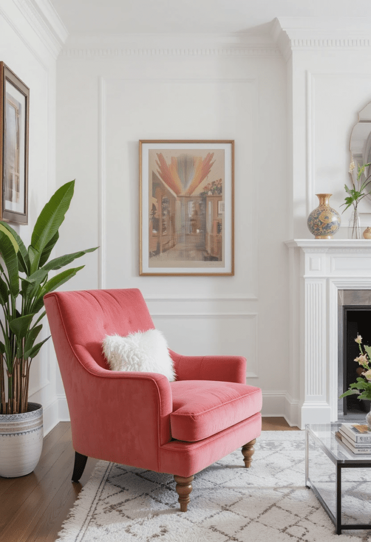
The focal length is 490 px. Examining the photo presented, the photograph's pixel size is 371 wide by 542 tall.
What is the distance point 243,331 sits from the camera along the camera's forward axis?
3.78m

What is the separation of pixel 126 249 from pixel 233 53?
5.66 ft

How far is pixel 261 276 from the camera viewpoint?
378 cm

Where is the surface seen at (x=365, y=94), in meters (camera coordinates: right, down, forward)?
(1.35, -1.32, 3.65)

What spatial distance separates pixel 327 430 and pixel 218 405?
21.0 inches

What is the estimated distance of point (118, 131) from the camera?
3.78 m

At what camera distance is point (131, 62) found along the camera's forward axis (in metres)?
3.77

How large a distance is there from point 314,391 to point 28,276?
2.12m

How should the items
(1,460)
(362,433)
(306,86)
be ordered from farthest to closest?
(306,86), (1,460), (362,433)

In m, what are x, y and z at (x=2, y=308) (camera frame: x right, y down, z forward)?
(-0.99, 0.20, 2.65)

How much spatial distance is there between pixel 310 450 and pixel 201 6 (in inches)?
114

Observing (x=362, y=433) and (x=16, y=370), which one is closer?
(x=362, y=433)

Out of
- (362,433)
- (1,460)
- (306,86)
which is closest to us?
(362,433)

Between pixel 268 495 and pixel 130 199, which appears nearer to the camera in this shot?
pixel 268 495

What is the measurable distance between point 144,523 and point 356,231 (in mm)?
2461

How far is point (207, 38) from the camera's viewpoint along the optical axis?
3744 millimetres

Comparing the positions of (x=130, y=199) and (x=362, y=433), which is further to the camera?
(x=130, y=199)

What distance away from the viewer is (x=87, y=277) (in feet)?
12.4

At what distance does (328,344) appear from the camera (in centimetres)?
348

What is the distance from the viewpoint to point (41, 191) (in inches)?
136

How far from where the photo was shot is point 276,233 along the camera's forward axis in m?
3.78

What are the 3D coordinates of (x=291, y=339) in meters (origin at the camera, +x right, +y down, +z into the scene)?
(0.80, 0.51, 3.67)

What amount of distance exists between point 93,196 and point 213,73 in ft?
4.34
